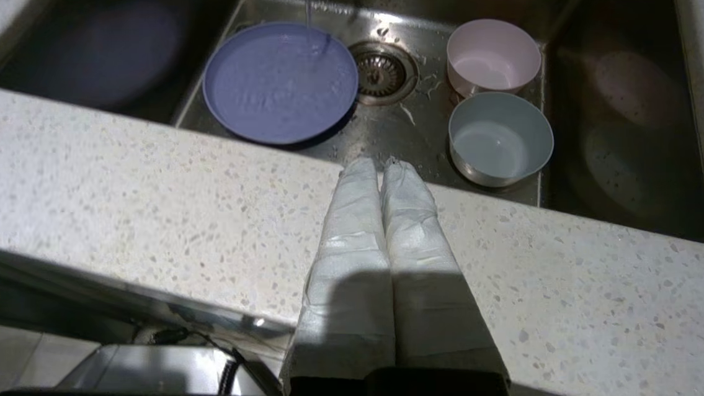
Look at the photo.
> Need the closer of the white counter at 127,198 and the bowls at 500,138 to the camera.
The white counter.
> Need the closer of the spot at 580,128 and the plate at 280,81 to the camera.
The spot at 580,128.
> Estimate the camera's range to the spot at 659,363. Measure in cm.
20.2 centimetres.
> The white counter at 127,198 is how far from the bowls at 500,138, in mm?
441 millimetres.
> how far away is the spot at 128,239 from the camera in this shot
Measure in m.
0.225 metres.
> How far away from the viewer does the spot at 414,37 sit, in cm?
60.7 centimetres.
